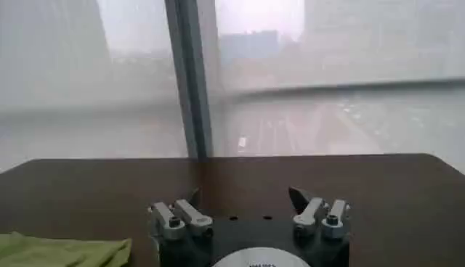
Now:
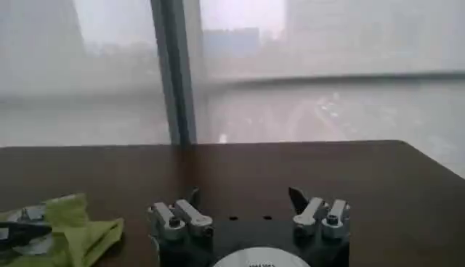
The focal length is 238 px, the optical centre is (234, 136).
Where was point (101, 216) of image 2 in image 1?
[119, 237]
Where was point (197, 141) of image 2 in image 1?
[215, 155]
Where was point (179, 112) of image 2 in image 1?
[196, 125]
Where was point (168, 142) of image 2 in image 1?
[185, 155]
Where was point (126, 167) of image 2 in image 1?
[143, 184]
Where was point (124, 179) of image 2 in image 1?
[142, 197]
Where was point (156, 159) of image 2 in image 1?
[173, 176]
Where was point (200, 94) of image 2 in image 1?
[216, 107]
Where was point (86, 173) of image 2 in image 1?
[107, 190]
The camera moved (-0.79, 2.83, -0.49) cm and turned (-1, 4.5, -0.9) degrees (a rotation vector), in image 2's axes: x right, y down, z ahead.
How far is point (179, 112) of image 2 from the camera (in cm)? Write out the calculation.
In image 1: (196, 125)
Lens distortion: small
Corrected for the turn = (196, 125) rotated by (1, -4.5, 0.9) degrees = (177, 120)
Disparity in y = 120 − 112 = 8 px, too small to triangulate
Depth by eye ≈ 83.9 cm
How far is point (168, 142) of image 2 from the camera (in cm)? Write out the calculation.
In image 1: (185, 155)
Lens distortion: small
Corrected for the turn = (185, 155) rotated by (1, -4.5, 0.9) degrees = (165, 150)
Disparity in y = 150 − 142 = 8 px, too small to triangulate
Depth by eye ≈ 86.5 cm
